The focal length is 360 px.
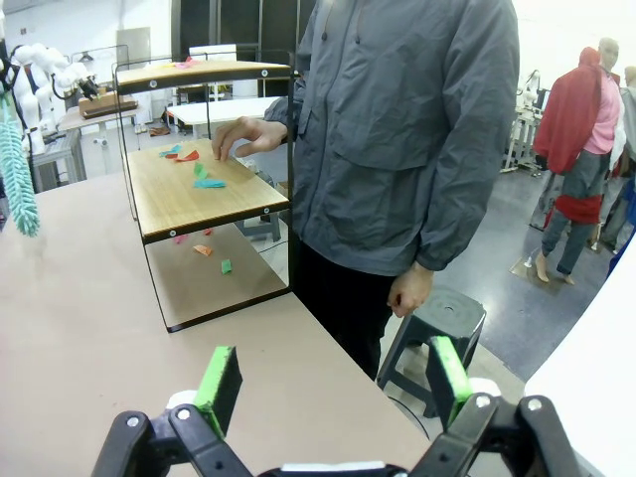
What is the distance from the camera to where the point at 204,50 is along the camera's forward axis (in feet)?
15.065

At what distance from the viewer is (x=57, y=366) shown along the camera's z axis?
1.304ft

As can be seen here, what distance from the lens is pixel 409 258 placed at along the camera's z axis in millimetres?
621

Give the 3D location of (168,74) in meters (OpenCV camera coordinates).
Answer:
(-0.160, -0.188, 0.329)

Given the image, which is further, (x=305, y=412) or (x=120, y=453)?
(x=305, y=412)

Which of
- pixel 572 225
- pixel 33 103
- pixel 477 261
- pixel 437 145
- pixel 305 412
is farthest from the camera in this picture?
pixel 477 261

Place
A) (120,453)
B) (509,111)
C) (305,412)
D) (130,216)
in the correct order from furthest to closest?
1. (130,216)
2. (509,111)
3. (305,412)
4. (120,453)

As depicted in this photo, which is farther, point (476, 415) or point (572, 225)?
point (572, 225)

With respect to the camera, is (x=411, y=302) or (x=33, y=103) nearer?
(x=411, y=302)

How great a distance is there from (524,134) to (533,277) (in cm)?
304.8

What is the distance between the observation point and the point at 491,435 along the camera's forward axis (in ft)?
0.287

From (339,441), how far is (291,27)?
7925 mm

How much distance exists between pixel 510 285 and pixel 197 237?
6.566 feet

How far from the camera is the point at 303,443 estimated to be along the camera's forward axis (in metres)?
0.354

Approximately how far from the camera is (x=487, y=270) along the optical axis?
2191 mm

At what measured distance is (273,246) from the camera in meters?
2.356

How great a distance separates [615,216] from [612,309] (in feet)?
8.584

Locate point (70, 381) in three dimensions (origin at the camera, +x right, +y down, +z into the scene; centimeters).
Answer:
(-33.8, 17.9, 38.2)

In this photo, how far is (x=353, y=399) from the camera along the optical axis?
409 millimetres

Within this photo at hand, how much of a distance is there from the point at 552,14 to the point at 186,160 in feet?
19.392

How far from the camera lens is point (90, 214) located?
2.572 feet

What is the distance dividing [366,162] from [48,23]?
611.2 centimetres

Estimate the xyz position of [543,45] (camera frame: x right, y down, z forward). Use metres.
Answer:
(3.435, -3.120, 4.037)
